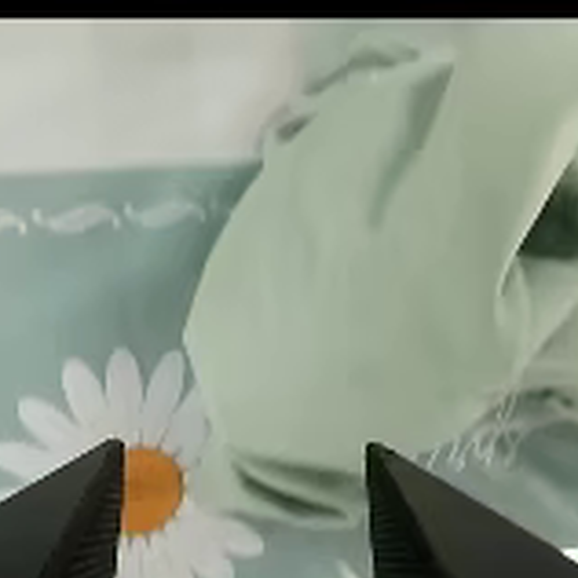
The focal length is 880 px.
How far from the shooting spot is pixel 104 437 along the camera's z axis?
13.36 inches

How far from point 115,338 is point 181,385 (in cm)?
3.3

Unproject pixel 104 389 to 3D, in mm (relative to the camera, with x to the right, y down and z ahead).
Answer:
(-72, 39, 338)

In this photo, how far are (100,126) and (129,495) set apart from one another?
14.4cm

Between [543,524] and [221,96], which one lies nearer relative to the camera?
[221,96]

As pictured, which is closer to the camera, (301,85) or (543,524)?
(301,85)

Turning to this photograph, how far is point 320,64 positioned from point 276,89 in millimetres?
23

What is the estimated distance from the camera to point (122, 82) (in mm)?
336

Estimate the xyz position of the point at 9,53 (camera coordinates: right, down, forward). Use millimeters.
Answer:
(-101, -85, 319)

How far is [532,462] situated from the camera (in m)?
0.427

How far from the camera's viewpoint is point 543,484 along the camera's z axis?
1.414 ft

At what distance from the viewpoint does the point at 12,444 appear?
0.325 meters

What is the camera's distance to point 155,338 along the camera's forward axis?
346mm

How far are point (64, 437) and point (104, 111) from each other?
125 millimetres

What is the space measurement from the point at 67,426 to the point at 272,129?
0.144 metres

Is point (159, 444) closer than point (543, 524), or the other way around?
point (159, 444)

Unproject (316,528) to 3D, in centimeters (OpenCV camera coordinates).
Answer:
(1.2, 10.5, 38.1)

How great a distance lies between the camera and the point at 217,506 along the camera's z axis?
360 millimetres

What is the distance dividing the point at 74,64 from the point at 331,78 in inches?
4.16

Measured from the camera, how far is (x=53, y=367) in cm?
33.0

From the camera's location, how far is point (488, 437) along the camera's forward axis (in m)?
0.415
